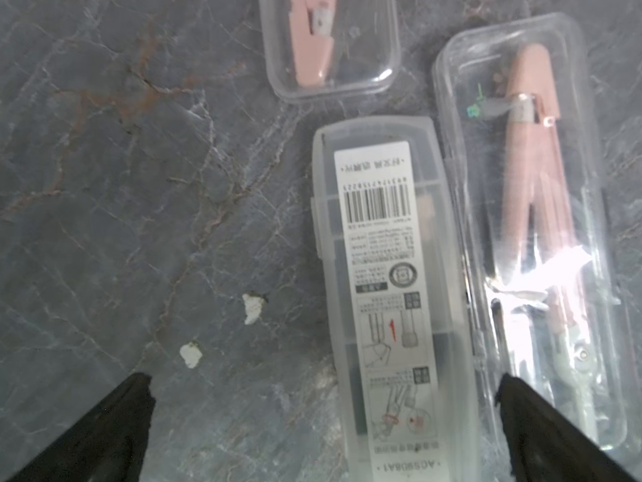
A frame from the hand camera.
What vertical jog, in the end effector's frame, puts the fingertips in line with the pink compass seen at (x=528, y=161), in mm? Move the gripper 45 mm up.
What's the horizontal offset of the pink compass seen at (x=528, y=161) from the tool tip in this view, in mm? Looks like 69 mm to the right.
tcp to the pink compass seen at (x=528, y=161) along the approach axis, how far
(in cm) Approximately 4.7 cm.
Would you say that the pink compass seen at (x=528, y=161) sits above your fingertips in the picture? Yes.
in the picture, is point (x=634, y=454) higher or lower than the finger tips Point (x=634, y=454) is lower in the picture.
